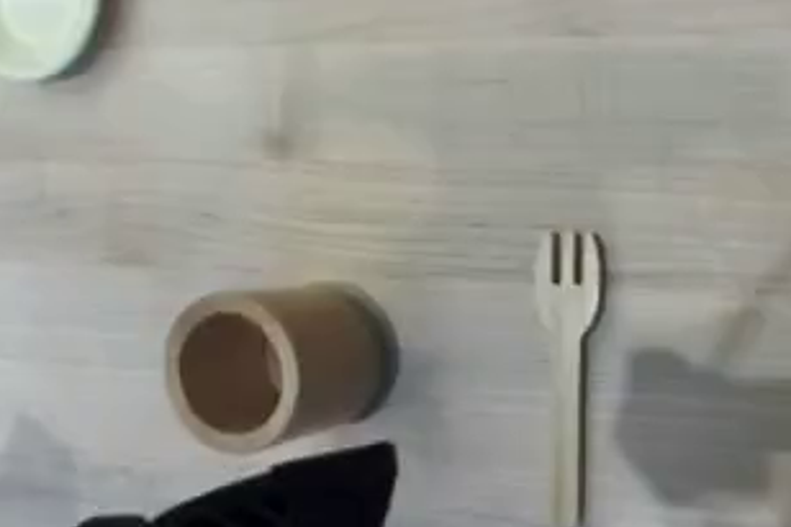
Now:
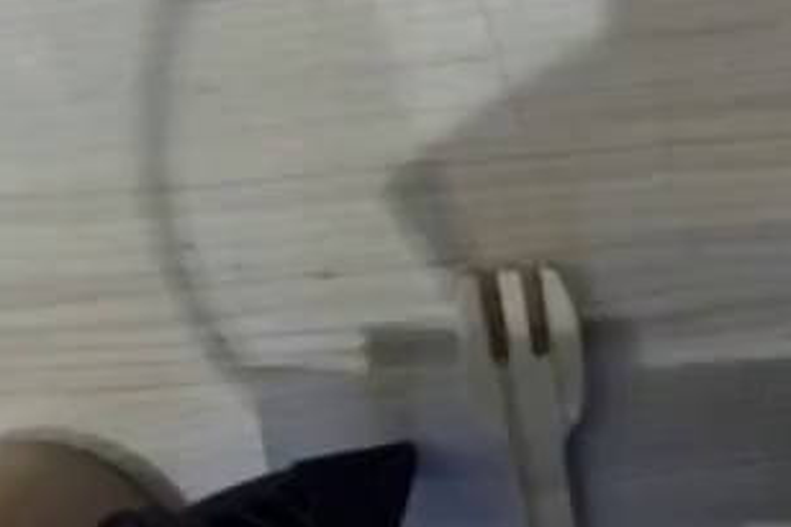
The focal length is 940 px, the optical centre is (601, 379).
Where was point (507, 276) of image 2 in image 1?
[566, 236]
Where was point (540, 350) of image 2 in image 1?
[577, 282]
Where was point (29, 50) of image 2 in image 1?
[378, 97]
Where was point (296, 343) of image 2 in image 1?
[459, 261]
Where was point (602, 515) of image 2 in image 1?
[600, 396]
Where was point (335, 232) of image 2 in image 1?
[491, 203]
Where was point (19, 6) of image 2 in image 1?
[380, 77]
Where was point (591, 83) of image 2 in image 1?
[628, 141]
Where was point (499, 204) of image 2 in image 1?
[574, 198]
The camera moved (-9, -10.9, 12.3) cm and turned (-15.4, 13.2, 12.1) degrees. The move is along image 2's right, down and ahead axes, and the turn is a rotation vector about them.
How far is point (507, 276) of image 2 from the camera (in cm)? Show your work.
Same point in image 1: (566, 236)
Lens distortion: small
With the camera's turn undone = (566, 236) rotated by (15.4, -13.2, -12.1) degrees = (269, -15)
Disparity in y = -15 - 276 = -291 px
Pixels from centre = -15 - 379 = -394 px
Depth = (focal length * move down - pixels from centre * move ahead) / disparity = (940 * (-10.9) - (-394) * 12.3) / (-291) = (-10246 - (-4846.2)) / (-291) = -5399.8 / (-291) = 18.6 cm
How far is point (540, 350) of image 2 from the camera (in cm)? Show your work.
Same point in image 1: (577, 282)
Lens distortion: small
With the camera's turn undone = (577, 282) rotated by (15.4, -13.2, -12.1) degrees = (295, 37)
Disparity in y = 37 - 350 = -313 px
Pixels from centre = 37 - 379 = -342 px
Depth = (focal length * move down - pixels from centre * move ahead) / disparity = (940 * (-10.9) - (-342) * 12.3) / (-313) = (-10246 - (-4206.6)) / (-313) = -6039.4 / (-313) = 19.3 cm
